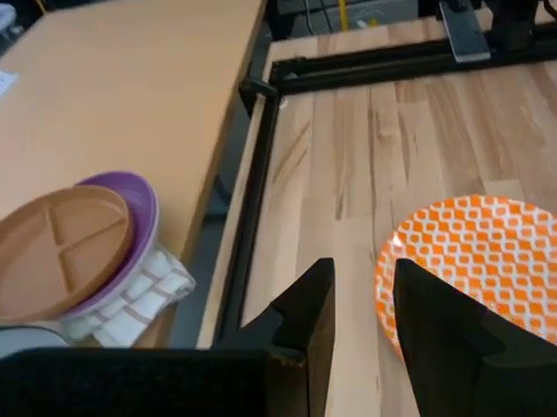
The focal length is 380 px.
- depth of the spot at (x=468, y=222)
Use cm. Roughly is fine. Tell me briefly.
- From the lens, the spot at (x=468, y=222) is about 39 centimeters away.
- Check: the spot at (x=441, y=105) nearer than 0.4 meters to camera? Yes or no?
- No
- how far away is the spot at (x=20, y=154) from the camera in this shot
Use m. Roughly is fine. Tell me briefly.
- Relative to the camera, the spot at (x=20, y=154) sits at a depth of 0.79 meters.
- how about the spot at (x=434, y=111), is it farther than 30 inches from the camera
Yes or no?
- No
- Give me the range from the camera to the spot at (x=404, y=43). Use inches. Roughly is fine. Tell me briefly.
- The estimated depth of the spot at (x=404, y=43) from the camera is 26 inches.
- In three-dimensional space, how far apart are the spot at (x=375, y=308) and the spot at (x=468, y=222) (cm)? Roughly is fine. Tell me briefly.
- The 3D distance between the spot at (x=375, y=308) and the spot at (x=468, y=222) comes to 14 centimeters.
